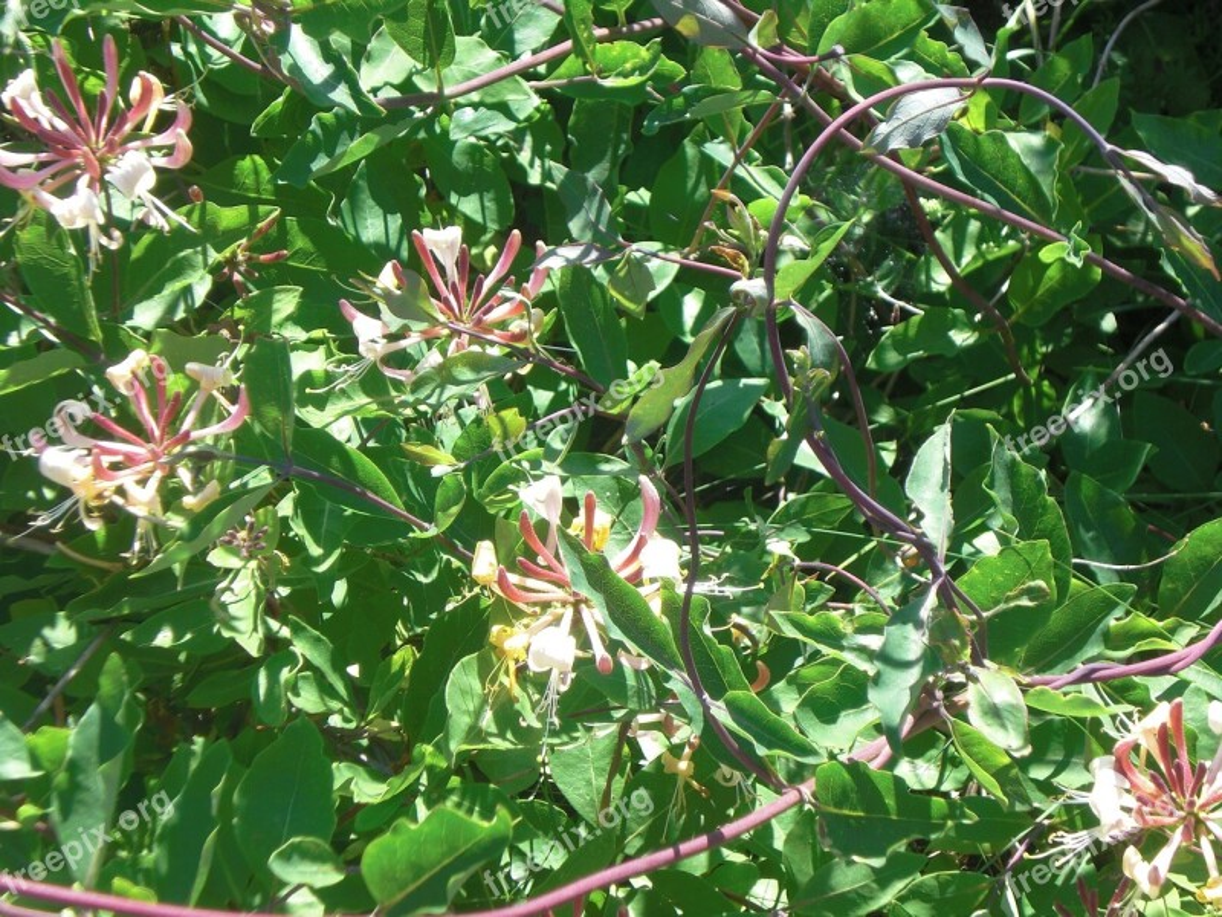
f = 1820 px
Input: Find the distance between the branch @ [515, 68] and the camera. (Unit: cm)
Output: Roughly 58.4 cm.
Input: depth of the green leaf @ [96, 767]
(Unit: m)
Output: 0.479 m.
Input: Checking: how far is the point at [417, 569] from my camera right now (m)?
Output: 0.583 m, roughly.
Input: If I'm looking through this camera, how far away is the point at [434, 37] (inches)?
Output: That's 22.1 in.
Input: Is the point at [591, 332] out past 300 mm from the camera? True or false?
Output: True
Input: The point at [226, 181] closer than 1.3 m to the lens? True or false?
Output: True
